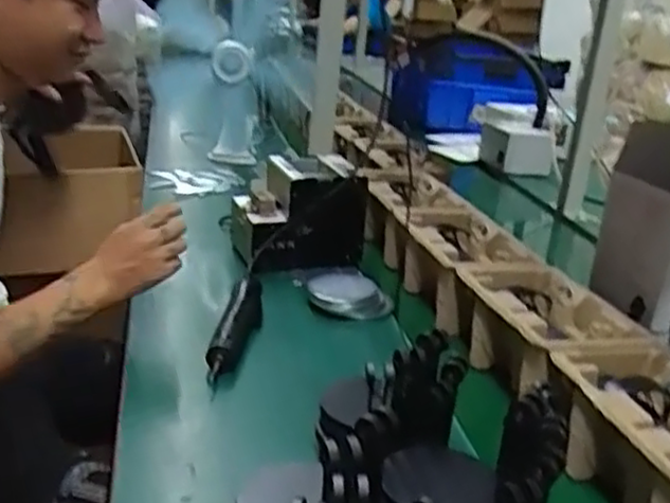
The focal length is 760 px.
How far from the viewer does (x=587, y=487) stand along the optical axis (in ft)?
2.429

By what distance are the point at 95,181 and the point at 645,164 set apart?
36.92 inches

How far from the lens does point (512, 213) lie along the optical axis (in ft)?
6.384

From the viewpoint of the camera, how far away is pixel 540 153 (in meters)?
1.775

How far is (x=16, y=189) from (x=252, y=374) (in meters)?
0.613

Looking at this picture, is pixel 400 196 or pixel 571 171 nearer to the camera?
pixel 400 196

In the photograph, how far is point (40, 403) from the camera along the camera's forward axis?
1.193 meters

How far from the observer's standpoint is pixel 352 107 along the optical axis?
70.61 inches

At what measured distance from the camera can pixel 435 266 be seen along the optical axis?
109.1 centimetres

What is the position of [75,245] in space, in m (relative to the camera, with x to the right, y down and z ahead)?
(-0.456, -0.011, 1.344)

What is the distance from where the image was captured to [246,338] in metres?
0.883

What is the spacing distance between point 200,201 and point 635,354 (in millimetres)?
901

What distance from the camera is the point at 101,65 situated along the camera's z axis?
2.144m

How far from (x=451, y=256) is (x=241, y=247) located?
31.0 centimetres

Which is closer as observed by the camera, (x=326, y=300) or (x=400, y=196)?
(x=326, y=300)

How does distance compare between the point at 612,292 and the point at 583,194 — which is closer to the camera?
the point at 612,292

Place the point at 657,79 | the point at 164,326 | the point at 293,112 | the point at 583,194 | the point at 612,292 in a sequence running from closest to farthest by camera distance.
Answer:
1. the point at 612,292
2. the point at 164,326
3. the point at 583,194
4. the point at 293,112
5. the point at 657,79

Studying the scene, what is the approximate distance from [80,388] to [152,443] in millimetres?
546

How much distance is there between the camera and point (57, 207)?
4.246 ft

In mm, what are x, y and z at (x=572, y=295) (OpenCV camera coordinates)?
(285, 53, 909)

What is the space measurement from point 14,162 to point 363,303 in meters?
0.793

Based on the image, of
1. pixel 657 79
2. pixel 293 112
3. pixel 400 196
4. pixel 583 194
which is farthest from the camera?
pixel 657 79

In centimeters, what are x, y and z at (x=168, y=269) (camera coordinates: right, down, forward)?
(-19.8, 2.1, 91.1)
